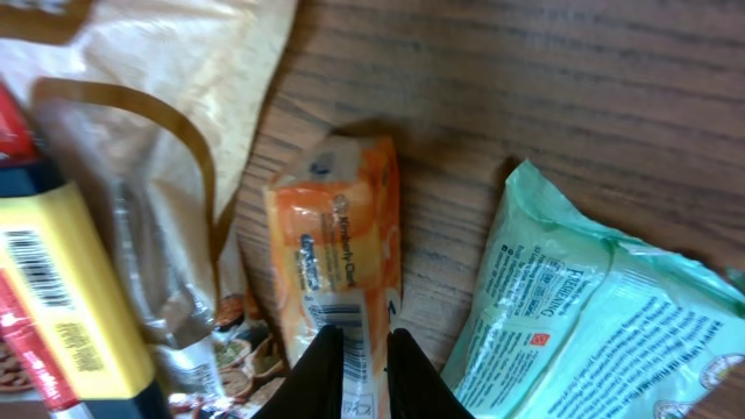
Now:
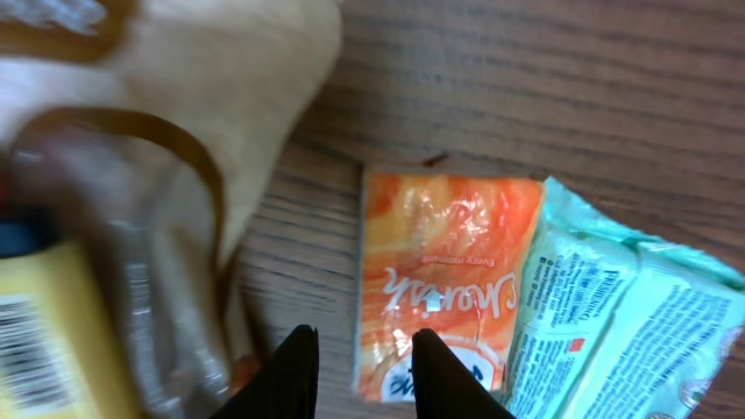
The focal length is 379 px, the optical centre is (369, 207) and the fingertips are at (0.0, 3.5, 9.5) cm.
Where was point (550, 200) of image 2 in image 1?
[522, 186]
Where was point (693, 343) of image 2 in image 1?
[673, 362]
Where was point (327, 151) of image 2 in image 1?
[306, 117]
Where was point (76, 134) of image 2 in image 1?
[62, 103]
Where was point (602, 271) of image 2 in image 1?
[565, 269]
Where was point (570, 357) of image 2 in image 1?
[533, 351]
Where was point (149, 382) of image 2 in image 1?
[142, 303]
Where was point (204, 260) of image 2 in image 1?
[198, 209]
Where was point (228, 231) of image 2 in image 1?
[220, 185]
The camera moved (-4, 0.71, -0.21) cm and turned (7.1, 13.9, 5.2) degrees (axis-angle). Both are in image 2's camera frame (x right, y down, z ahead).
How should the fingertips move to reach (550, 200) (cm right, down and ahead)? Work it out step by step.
Same point in image 1: (522, 186)
Lens distortion: small
Without the rotation = (522, 186) rotated by (-7.1, -13.9, -5.2) degrees = (422, 224)
Shift in x = 422 - 550 = -128 px
Pixels from centre = 422 - 369 = 53 px
Depth = (focal length * move right - pixels from centre * move ahead) / shift = (379 * (-4) - 53 * (-0.21)) / (-128) = (-1516 - (-11.13)) / (-128) = -1504.87 / (-128) = 11.8 cm
Right of the camera = (x - centre x) * depth / focal length = (550 - 369) * 11.8 / 379 = 5.6 cm
Down from the camera = (y - centre y) * depth / focal length = (200 - 207) * 11.8 / 379 = -0.2 cm
From the fingertips = (right, down, depth) - fingertips = (5.6, -0.2, 11.8) - (0.0, 3.5, 9.5) = (5.6, -3.7, 2.3) cm
Would closing now pinch that exact spot? no
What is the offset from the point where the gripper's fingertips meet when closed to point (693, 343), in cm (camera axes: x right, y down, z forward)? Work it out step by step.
Same point in image 1: (673, 362)
Lens distortion: small
Without the rotation = (673, 362) rotated by (-7.1, -13.9, -5.2) degrees = (568, 369)
Shift in x = 568 - 693 = -125 px
Pixels from centre = 568 - 369 = 199 px
Depth = (focal length * move right - pixels from centre * move ahead) / shift = (379 * (-4) - 199 * (-0.21)) / (-125) = (-1516 - (-41.79)) / (-125) = -1474.21 / (-125) = 11.8 cm
Right of the camera = (x - centre x) * depth / focal length = (693 - 369) * 11.8 / 379 = 10.1 cm
Down from the camera = (y - centre y) * depth / focal length = (343 - 207) * 11.8 / 379 = 4.2 cm
From the fingertips = (right, down, depth) - fingertips = (10.1, 4.2, 11.8) - (0.0, 3.5, 9.5) = (10.1, 0.7, 2.3) cm
Would closing now pinch that exact spot? no
